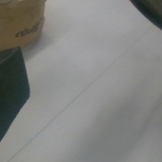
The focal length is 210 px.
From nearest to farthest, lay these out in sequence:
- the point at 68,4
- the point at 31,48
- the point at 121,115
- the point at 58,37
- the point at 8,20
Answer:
the point at 8,20, the point at 121,115, the point at 31,48, the point at 58,37, the point at 68,4

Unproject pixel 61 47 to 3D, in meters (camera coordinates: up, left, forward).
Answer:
(0.048, 0.026, 0.298)

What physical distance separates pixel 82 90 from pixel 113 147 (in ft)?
0.26

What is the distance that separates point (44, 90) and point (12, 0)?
10.4cm

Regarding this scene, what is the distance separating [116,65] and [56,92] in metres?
0.10

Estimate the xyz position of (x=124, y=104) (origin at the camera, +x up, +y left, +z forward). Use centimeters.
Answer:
(-3.1, -5.8, 27.3)

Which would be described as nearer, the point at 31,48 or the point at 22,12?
the point at 22,12

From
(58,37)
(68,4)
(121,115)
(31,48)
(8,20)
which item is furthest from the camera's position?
(68,4)

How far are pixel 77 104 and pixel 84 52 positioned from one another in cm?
8.3

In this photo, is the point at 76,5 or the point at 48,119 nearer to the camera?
the point at 48,119

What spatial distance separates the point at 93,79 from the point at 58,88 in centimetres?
4.9

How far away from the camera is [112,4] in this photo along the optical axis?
380 millimetres

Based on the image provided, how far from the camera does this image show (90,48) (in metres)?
0.31

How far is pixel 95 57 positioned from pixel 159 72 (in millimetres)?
109

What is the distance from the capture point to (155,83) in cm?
30.6

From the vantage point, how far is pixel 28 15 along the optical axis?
236 mm

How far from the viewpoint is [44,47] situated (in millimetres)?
291

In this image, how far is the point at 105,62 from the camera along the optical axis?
0.30m

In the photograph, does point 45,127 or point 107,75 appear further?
point 107,75

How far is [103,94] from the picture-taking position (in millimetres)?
273

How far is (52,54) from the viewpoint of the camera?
288mm

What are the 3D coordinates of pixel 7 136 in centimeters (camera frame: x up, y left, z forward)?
(-5.5, 7.2, 22.3)

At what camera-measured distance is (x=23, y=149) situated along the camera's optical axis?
22.0 cm
